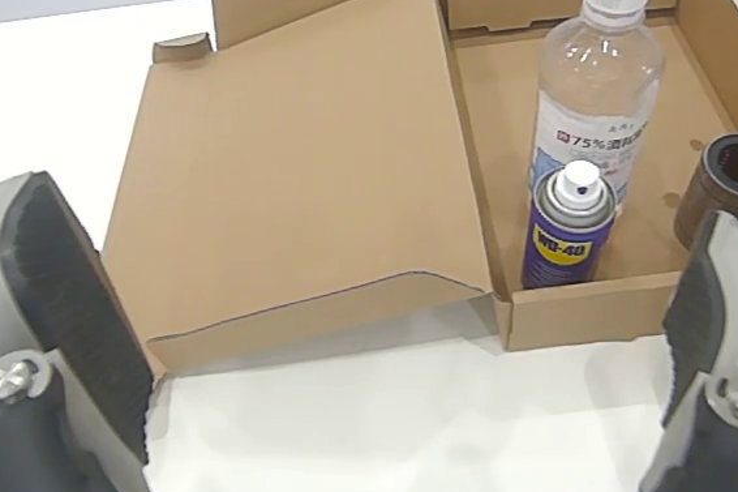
Hey, how wide's the blue spray can? Use centimetres. Number only.
4.3
Could you work out the distance between the blue spray can @ (565, 232) and the black cylinder @ (737, 192)? Use centimetres. Number only.
11.0
